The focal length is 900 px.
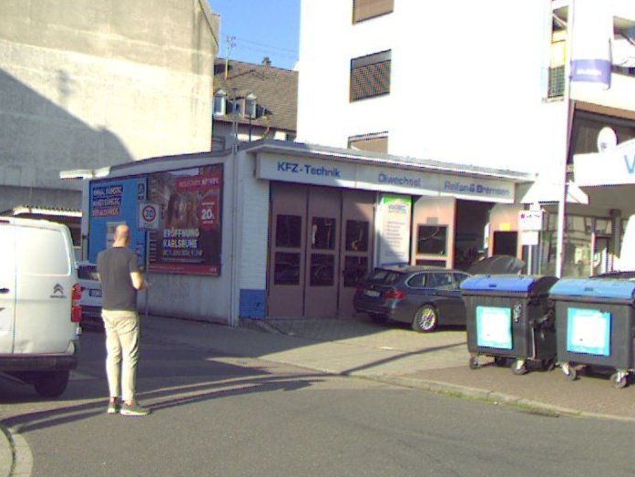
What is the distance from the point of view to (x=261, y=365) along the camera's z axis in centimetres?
1338

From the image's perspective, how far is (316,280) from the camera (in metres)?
22.8

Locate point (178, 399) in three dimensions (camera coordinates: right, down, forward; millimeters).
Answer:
(-1479, 1633, 9382)

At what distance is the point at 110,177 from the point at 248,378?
1577 cm

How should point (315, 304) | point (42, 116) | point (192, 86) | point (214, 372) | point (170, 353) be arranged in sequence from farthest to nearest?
point (192, 86)
point (42, 116)
point (315, 304)
point (170, 353)
point (214, 372)

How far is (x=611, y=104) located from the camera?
27.8 meters

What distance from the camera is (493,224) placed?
2707 centimetres

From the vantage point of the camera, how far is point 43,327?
9.24 m

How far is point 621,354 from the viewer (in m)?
13.5

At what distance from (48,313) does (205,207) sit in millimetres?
12878

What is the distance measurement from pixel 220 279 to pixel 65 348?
40.3 ft

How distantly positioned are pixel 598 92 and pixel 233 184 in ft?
39.4

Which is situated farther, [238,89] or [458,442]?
[238,89]

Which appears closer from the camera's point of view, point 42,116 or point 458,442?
point 458,442

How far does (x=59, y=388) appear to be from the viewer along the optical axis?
32.2 ft

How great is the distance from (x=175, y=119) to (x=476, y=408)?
34.2m

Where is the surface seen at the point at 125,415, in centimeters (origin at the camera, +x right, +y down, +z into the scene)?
(-189, 168, 863)

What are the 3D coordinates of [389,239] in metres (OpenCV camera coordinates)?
(1.76, 0.03, 24.26)

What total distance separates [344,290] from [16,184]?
19.8 metres

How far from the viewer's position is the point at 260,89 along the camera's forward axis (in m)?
69.8

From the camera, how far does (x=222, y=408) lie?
9.01 m

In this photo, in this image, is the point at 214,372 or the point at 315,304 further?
the point at 315,304

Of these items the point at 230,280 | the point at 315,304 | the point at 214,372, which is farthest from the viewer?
the point at 315,304
